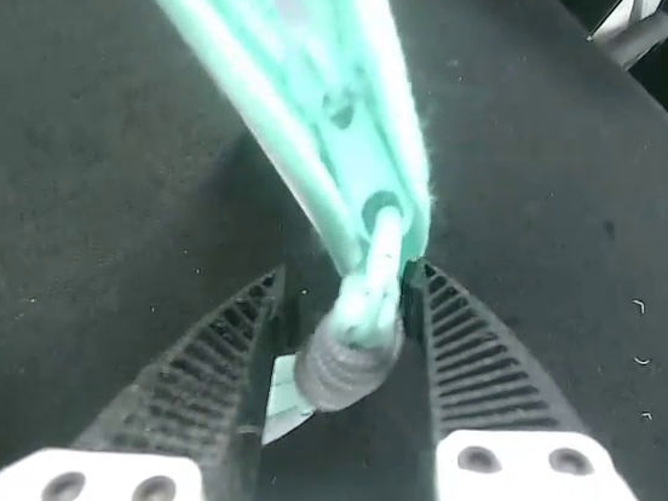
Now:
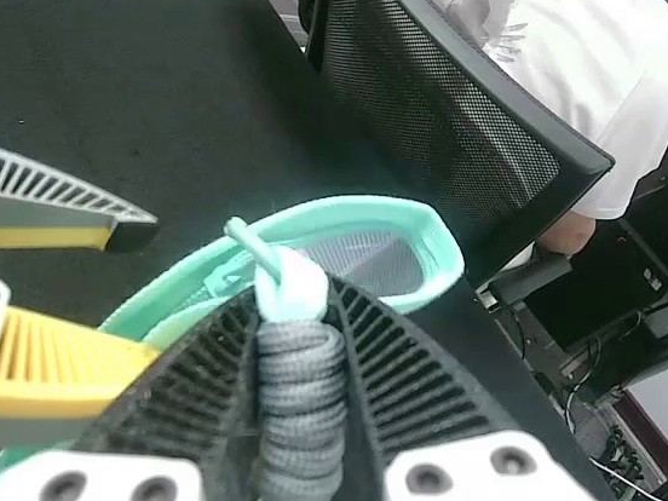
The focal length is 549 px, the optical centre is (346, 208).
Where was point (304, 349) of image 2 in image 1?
moved
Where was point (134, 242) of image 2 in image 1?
moved
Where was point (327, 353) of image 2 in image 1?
moved
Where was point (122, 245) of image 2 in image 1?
moved
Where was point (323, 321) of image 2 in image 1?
moved
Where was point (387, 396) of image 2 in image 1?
on the gripper
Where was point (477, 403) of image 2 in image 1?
on the gripper
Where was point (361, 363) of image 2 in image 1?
on the gripper
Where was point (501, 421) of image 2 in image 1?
on the gripper
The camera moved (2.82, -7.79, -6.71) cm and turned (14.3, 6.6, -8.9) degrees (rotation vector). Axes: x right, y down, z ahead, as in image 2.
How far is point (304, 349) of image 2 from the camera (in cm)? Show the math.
In image 1: it moved, so can't triangulate
Estimated depth ~ 11.0 cm
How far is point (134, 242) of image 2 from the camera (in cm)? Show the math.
In image 1: it moved, so can't triangulate
Estimated depth ~ 18.7 cm
